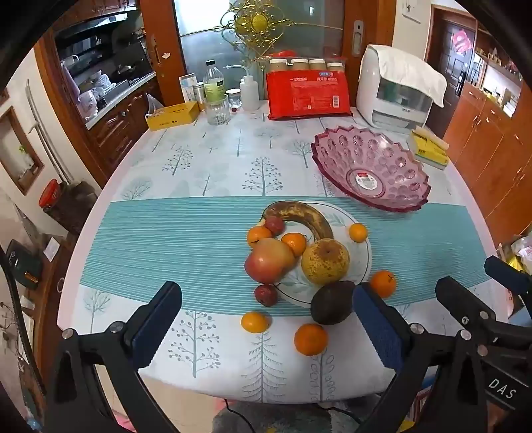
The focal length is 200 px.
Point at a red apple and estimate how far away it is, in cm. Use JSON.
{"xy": [270, 259], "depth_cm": 26.6}
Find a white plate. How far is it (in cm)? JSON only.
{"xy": [294, 287], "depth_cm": 30.5}
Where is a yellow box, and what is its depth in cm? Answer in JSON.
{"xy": [170, 116], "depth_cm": 58.9}
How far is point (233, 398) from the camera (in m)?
0.211
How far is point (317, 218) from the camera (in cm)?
34.0
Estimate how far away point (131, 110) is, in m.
1.263
